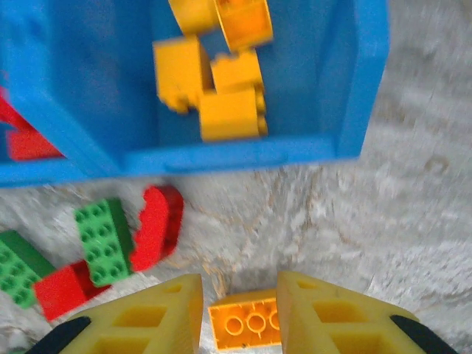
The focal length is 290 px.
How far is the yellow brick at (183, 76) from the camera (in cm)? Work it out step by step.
Actual size ≈ 5.0 cm
Edge pixels: (178, 38), (188, 110)
Size in the image = √((188 - 178)² + (110 - 38)²) = 73 px
Distance = focal length · actual size / size in the image = 290 · 5.0 / 73 = 19.9 cm
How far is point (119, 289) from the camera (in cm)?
24.1
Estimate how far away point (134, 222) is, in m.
0.238
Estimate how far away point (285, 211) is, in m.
0.218
